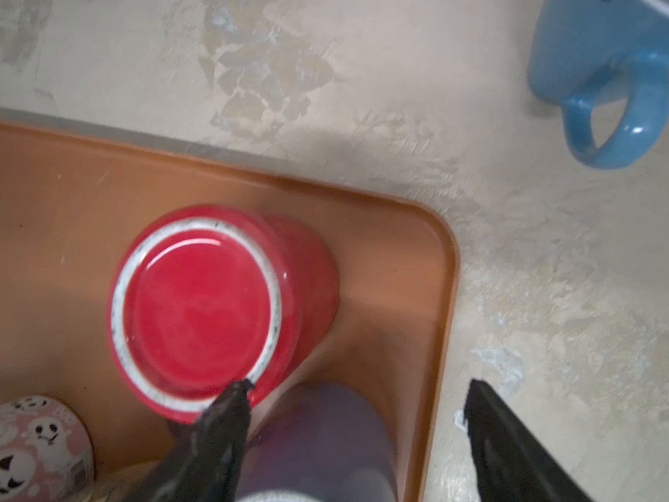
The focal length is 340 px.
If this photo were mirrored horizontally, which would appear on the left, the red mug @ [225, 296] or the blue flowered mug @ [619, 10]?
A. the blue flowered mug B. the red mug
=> A
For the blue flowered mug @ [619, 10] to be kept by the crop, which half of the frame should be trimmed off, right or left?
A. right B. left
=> B
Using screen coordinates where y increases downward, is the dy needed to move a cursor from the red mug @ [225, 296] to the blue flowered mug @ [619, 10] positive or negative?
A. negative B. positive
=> A
